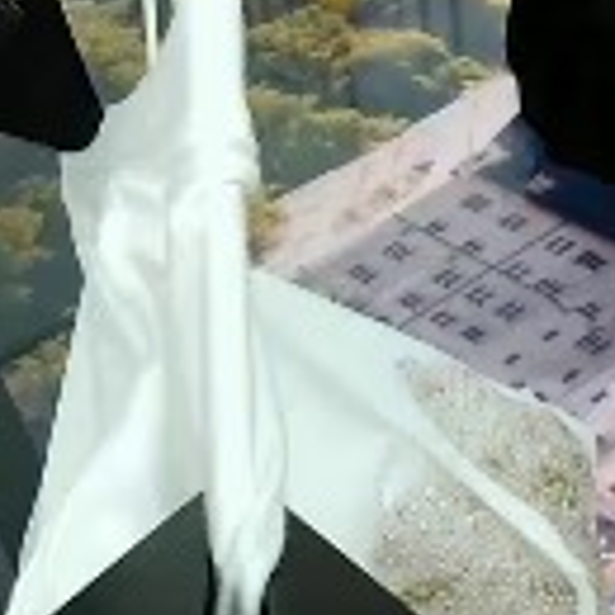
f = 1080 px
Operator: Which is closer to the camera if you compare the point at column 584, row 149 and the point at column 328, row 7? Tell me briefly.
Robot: Pretty sure it's the point at column 584, row 149.
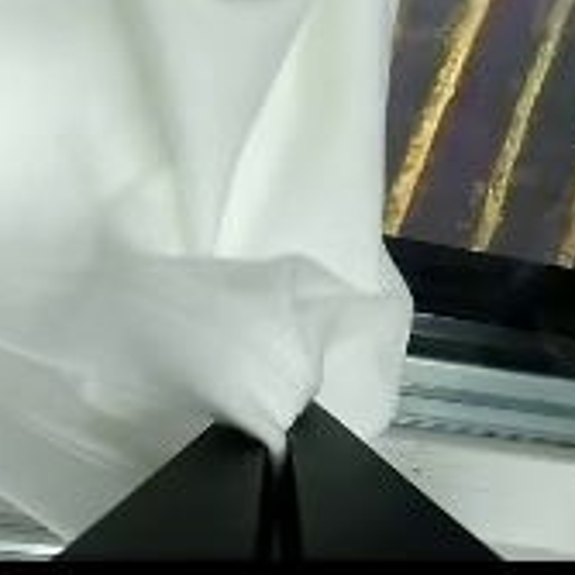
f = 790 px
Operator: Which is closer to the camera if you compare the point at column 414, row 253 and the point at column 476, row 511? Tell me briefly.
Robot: Pretty sure it's the point at column 414, row 253.
